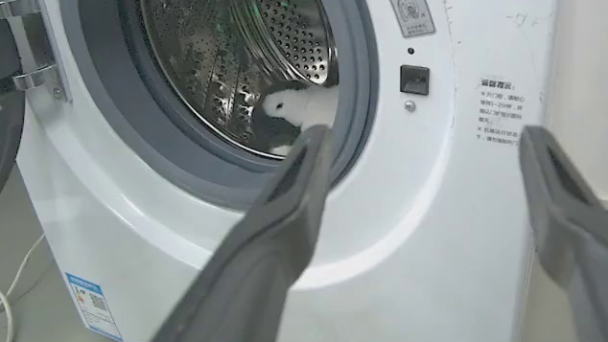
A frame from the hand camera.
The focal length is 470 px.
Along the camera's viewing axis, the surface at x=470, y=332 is 413 millimeters out.
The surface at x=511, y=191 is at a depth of 322 millimeters.
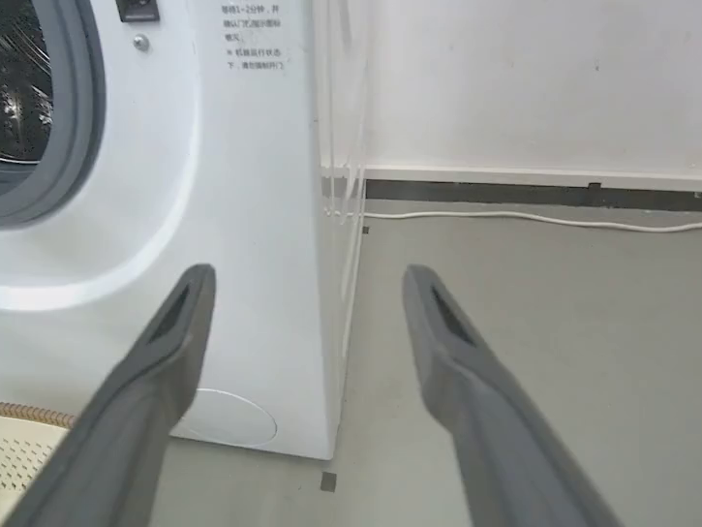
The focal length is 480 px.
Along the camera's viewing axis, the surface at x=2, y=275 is 402 millimeters out.
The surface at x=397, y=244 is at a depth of 836 millimeters.
